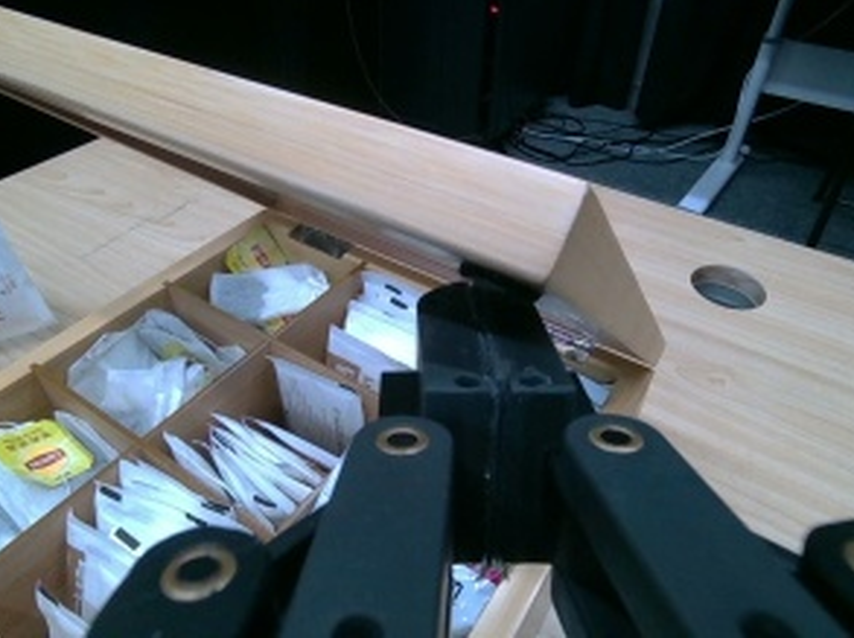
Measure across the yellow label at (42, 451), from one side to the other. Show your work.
Real size ≈ 2.3 cm
Edges: (21, 473), (66, 428)
Size in pixels = √((66 − 21)² + (473 − 428)²) = 64 px
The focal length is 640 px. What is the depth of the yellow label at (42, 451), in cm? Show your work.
Distance = focal length × real size / size in pixels = 640 × 2.3 / 64 = 23.0 cm
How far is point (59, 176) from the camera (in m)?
0.537
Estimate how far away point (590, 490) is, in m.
0.062
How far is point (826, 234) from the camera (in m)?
1.736
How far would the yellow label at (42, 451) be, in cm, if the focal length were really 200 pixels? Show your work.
Distance = focal length × real size / size in pixels = 200 × 2.3 / 64 = 7.2 cm
